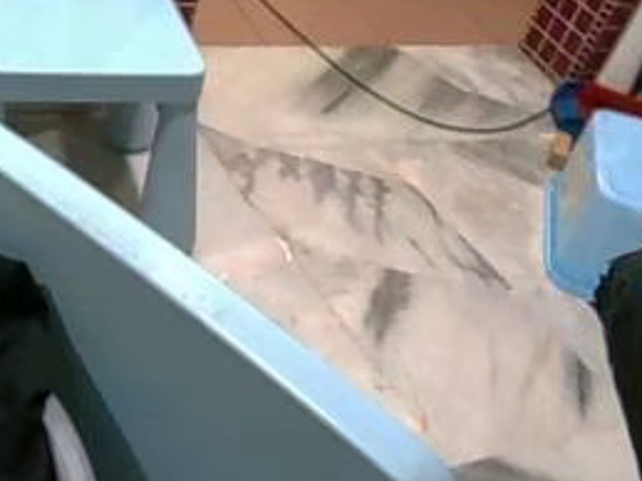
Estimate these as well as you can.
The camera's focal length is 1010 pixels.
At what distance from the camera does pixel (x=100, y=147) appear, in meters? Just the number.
1.5
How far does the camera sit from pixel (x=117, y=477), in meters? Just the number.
0.5
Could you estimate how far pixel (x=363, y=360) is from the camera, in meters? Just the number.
1.3
